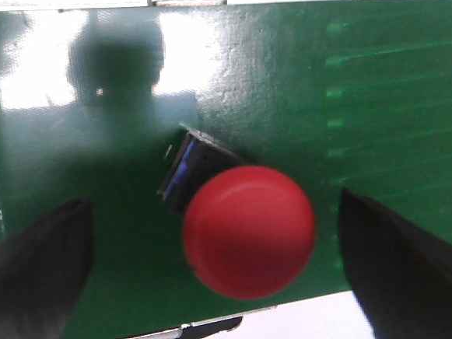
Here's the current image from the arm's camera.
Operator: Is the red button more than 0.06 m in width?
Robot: No.
